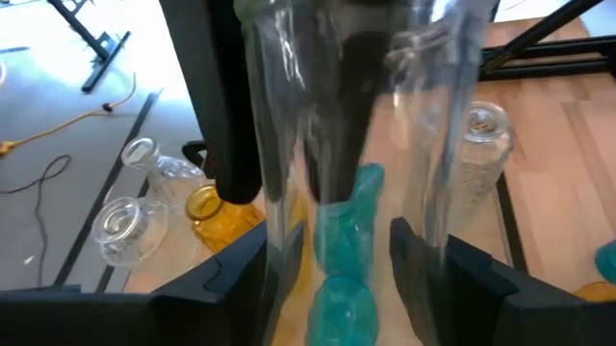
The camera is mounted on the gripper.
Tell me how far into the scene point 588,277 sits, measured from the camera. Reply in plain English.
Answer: Seen from the camera, point 588,277 lies at a depth of 15.4 inches.
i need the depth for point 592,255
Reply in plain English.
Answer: Relative to the camera, point 592,255 sits at a depth of 15.9 inches.
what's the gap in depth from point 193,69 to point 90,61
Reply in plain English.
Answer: The range offset of point 90,61 beyond point 193,69 is 100.6 inches.
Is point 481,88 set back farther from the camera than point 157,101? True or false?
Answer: false
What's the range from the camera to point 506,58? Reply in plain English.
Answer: The range from the camera to point 506,58 is 22.4 inches.
